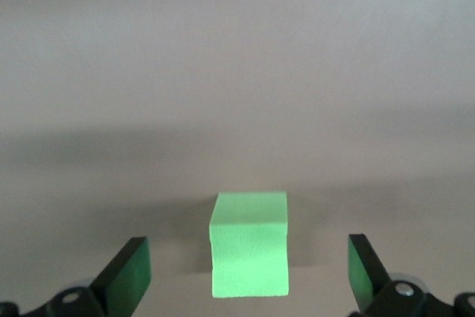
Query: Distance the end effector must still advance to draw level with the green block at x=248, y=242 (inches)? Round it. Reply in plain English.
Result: Looking down the gripper's axis, the fingertips are behind the green block at x=248, y=242 by 3 in.
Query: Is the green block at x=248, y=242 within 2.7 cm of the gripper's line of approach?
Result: no
